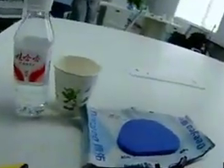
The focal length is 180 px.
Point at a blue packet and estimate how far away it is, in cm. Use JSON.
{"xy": [144, 137], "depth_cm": 27.4}
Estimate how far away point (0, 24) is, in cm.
192.6
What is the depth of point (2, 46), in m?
0.429
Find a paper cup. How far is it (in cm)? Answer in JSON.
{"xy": [75, 83], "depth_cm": 24.8}
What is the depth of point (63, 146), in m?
0.228
